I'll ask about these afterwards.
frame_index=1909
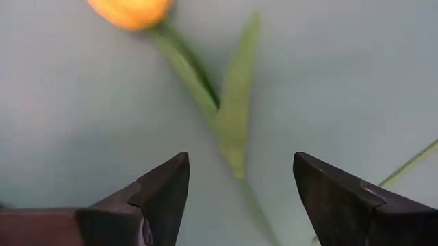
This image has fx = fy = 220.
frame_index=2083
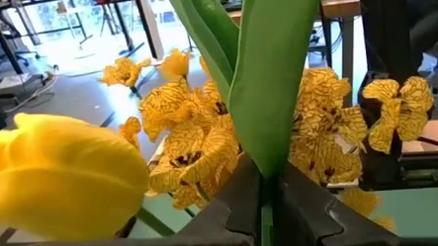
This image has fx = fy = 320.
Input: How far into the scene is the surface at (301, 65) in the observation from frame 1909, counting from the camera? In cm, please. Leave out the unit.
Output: 14.5
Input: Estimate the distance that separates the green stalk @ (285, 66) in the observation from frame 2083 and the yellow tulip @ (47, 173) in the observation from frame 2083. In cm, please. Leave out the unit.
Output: 6.4
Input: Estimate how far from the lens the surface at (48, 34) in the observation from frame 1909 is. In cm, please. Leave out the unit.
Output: 11.4
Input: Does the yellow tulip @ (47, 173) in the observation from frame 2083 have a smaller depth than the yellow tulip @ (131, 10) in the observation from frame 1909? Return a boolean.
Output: true
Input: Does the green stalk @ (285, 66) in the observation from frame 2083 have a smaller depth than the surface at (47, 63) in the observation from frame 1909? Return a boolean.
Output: true
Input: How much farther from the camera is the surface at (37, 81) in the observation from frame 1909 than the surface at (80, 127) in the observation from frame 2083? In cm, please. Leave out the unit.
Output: 3.9
